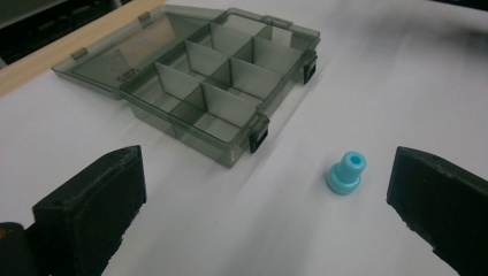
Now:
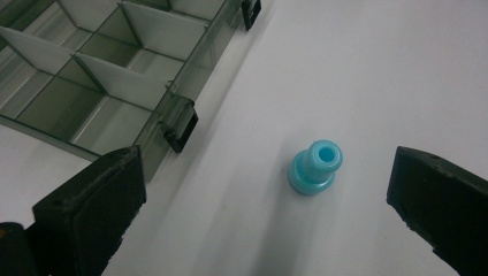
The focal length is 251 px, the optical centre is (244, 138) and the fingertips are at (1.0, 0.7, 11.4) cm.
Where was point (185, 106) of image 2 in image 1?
[265, 122]
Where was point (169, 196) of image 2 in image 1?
[243, 180]
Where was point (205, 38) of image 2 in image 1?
[281, 83]
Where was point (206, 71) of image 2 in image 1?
[275, 106]
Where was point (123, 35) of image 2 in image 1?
[224, 77]
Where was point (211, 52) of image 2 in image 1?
[281, 94]
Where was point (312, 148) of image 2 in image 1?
[346, 154]
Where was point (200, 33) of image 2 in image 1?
[278, 80]
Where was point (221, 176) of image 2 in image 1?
[280, 173]
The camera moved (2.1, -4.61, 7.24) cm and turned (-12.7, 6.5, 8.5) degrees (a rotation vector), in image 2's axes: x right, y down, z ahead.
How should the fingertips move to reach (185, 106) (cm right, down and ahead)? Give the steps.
In image 1: (265, 122)
Lens distortion: small
Corrected for the turn = (265, 122) rotated by (12.7, -6.5, -8.5) degrees = (230, 64)
Shift in x = 230 - 185 = 45 px
Pixels from centre = 230 - 244 = -14 px
Depth = (focal length * move right - pixels from centre * move ahead) / shift = (251 * 2.1 - (-14) * 7.24) / 45 = (527.1 - (-101.36)) / 45 = 628.46 / 45 = 14.0 cm
Right of the camera = (x - centre x) * depth / focal length = (185 - 244) * 14.0 / 251 = -3.3 cm
Down from the camera = (y - centre y) * depth / focal length = (106 - 138) * 14.0 / 251 = -1.8 cm
Offset = (right, down, depth) - fingertips = (-3.3, -1.8, 14.0) - (1.0, 0.7, 11.4) = (-4.3, -2.5, 2.6) cm
Between the fingers? no
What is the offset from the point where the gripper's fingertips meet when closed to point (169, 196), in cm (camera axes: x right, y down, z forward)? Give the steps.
In image 1: (243, 180)
Lens distortion: small
Corrected for the turn = (243, 180) rotated by (12.7, -6.5, -8.5) degrees = (217, 126)
Shift in y = 126 - 196 = -70 px
Pixels from centre = 126 - 138 = -12 px
Depth = (focal length * move down - pixels from centre * move ahead) / shift = (251 * (-4.61) - (-12) * 7.24) / (-70) = (-1157.11 - (-86.88)) / (-70) = -1070.23 / (-70) = 15.3 cm
Right of the camera = (x - centre x) * depth / focal length = (169 - 244) * 15.3 / 251 = -4.6 cm
Down from the camera = (y - centre y) * depth / focal length = (196 - 138) * 15.3 / 251 = 3.5 cm
Offset = (right, down, depth) - fingertips = (-4.6, 3.5, 15.3) - (1.0, 0.7, 11.4) = (-5.6, 2.8, 3.9) cm
Between the fingers? no
